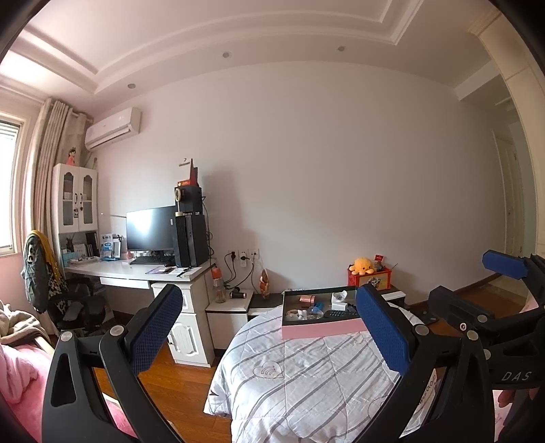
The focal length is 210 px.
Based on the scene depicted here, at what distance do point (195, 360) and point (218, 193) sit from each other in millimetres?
1340

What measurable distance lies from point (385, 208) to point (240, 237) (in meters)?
1.281

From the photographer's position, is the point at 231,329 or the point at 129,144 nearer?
the point at 231,329

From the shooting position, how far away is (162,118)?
1.748 m

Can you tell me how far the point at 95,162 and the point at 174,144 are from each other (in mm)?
1212

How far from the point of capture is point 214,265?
169.5 cm

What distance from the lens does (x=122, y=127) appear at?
1.618 m

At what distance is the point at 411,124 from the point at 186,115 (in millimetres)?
2251

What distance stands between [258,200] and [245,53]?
1.419 meters

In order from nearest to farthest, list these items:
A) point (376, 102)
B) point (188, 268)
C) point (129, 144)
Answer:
point (188, 268) < point (376, 102) < point (129, 144)

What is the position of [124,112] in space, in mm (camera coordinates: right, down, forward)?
(-1495, -1166, 1595)

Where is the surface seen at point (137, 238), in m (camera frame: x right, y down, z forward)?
(-1.144, 0.128, 1.595)

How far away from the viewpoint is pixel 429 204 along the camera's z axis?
1592 millimetres

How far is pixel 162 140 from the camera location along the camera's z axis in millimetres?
1751

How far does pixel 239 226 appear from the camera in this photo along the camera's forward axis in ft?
5.595

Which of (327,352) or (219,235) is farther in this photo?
(219,235)

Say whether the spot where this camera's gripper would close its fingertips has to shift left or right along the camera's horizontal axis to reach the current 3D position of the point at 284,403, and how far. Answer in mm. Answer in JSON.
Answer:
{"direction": "right", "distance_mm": 33}

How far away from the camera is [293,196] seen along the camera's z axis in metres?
1.677

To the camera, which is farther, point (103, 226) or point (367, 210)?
point (103, 226)

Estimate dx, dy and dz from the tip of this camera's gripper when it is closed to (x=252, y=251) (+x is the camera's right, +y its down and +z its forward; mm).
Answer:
(-123, 193, 1573)

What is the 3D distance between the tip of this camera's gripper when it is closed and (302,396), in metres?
0.338

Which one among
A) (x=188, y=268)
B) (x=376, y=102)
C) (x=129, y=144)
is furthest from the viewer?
(x=129, y=144)

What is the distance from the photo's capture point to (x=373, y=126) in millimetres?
1622

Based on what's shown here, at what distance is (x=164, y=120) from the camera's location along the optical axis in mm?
1747

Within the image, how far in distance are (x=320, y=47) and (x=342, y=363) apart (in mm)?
2217

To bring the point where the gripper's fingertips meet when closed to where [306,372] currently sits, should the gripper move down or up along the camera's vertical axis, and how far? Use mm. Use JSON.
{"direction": "down", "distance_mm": 287}

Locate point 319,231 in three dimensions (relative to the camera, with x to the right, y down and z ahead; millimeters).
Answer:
(425, 63, 1668)
